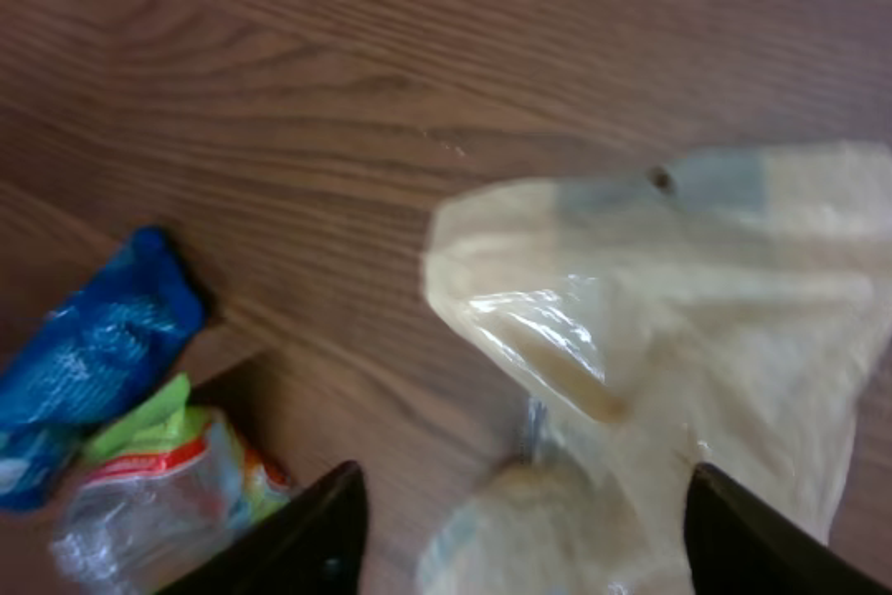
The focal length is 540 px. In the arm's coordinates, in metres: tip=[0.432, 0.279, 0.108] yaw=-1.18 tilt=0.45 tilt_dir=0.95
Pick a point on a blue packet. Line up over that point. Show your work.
Blue packet: at (86, 371)
Spot straight below the gripper: (595, 375)
Error right in the picture ≈ -0.225 m
Error up in the picture ≈ -0.008 m
Picture right, in the arm's axes = (cos(yaw), sin(yaw)) = (cos(-1.18), sin(-1.18)) = (0.381, -0.925)
Picture up, in the arm's axes = (-sin(yaw), cos(yaw)) = (0.925, 0.381)
Move = error right * picture right + error up * picture up = -0.225 * (0.381, -0.925) + (-0.008) * (0.925, 0.381) = (-0.093, 0.205) m
Target = tip + move = (0.432, 0.279) + (-0.093, 0.205) = (0.339, 0.484) m
Length of the move = sqrt((-0.093)^2 + 0.205^2) = 0.225 m
Lined up before the move (within 0.02 m)? 0.225 >= 0.02, so no
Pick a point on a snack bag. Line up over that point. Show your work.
Snack bag: at (182, 486)
Spot straight below the gripper: (595, 375)
Error right in the picture ≈ -0.158 m
Error up in the picture ≈ -0.048 m
Picture right, in the arm's axes = (cos(yaw), sin(yaw)) = (cos(-1.18), sin(-1.18)) = (0.381, -0.925)
Picture up, in the arm's axes = (-sin(yaw), cos(yaw)) = (0.925, 0.381)
Move = error right * picture right + error up * picture up = -0.158 * (0.381, -0.925) + (-0.048) * (0.925, 0.381) = (-0.105, 0.128) m
Target = tip + move = (0.432, 0.279) + (-0.105, 0.128) = (0.327, 0.407) m
Length of the move = sqrt((-0.105)^2 + 0.128^2) = 0.166 m
Lined up before the move (within 0.02 m)? 0.166 >= 0.02, so no
